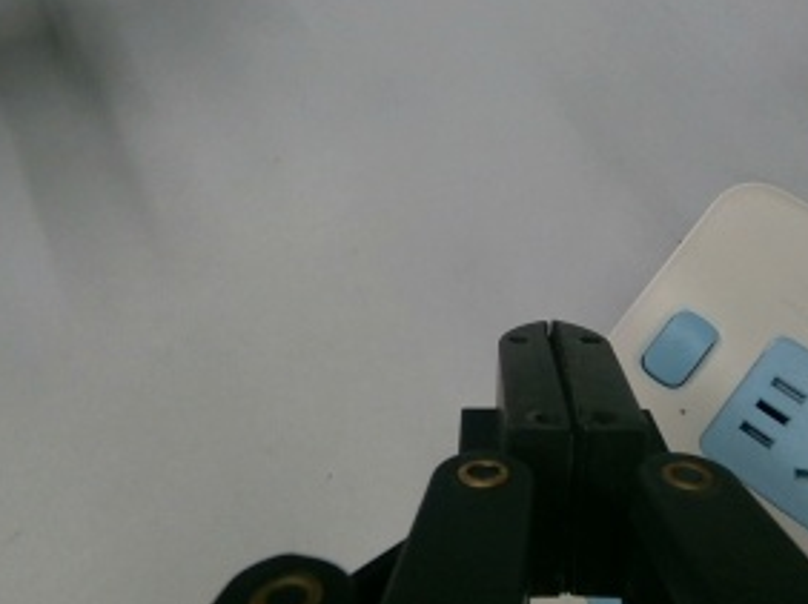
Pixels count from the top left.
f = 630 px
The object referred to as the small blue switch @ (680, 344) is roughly 2 centimetres long.
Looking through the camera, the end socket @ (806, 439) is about 14 centimetres away.
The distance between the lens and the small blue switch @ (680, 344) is 15 centimetres.
